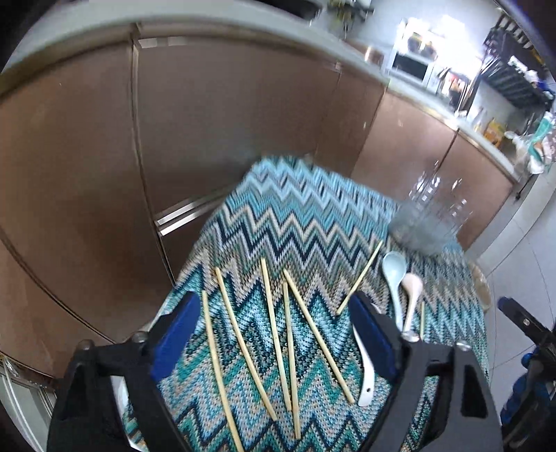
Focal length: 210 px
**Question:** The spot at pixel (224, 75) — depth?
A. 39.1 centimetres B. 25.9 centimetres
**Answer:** B

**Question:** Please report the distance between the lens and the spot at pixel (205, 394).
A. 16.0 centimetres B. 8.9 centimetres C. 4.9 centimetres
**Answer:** A

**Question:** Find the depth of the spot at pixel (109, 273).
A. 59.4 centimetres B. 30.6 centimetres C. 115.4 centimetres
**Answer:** B

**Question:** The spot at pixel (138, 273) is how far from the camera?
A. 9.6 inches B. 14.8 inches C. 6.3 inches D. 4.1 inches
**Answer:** B

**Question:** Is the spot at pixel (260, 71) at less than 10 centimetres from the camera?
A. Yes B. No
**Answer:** B

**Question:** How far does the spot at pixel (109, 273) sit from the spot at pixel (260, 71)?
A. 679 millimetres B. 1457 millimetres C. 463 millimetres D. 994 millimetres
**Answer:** C

